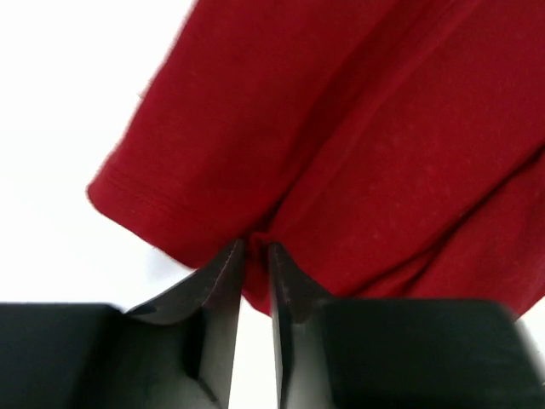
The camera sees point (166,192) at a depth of 16cm.
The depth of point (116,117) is 17cm.
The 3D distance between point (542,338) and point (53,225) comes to 33cm.
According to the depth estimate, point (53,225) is 20cm from the camera.
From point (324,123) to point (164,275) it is 13cm.
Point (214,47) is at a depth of 14cm.
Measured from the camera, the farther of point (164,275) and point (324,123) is point (164,275).
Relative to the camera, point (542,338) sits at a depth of 23cm.
